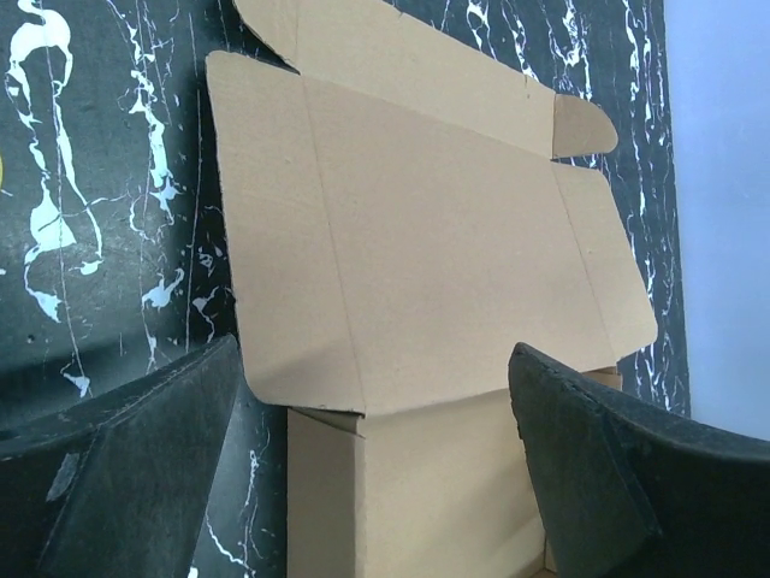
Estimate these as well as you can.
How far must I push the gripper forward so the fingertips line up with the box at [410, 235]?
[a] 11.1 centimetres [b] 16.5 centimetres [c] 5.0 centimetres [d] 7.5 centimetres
[a]
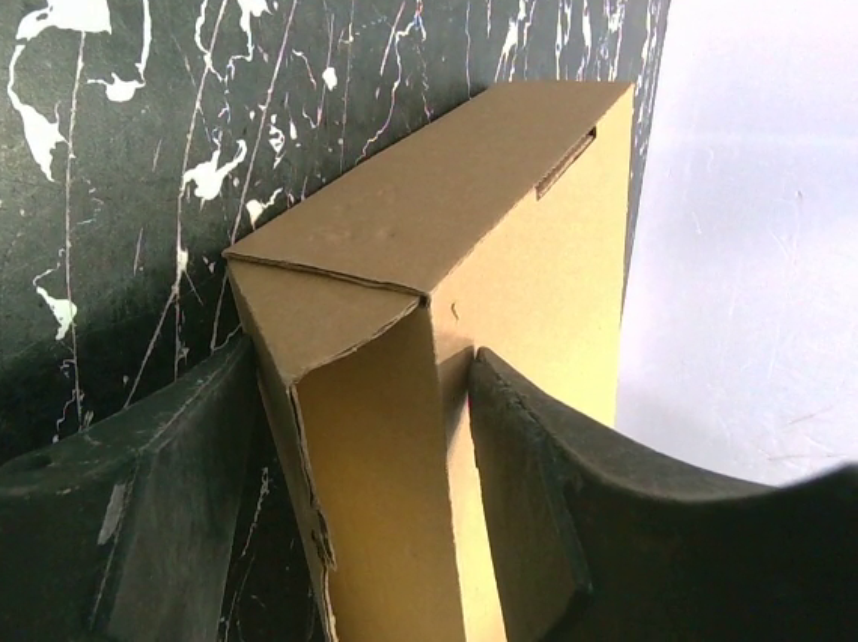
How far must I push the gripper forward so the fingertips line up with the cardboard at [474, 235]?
1.7 centimetres
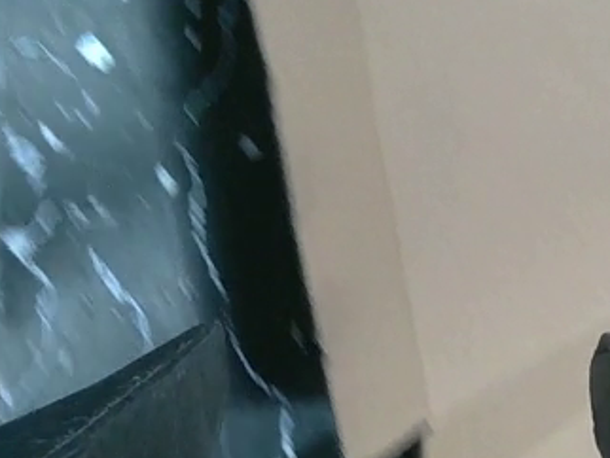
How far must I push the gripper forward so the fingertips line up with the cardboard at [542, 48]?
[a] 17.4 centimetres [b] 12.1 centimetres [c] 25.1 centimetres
[a]
